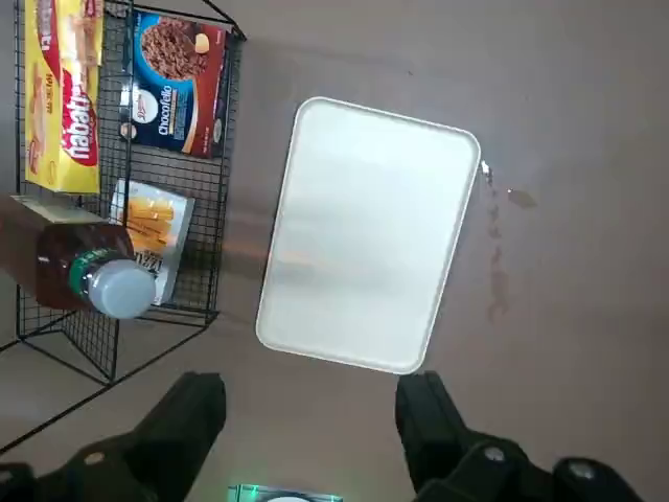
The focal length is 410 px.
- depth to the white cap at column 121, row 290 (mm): 279
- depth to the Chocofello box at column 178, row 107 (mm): 508
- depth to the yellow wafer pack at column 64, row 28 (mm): 342
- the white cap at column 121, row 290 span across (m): 0.04
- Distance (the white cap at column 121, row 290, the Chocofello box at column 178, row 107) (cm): 32
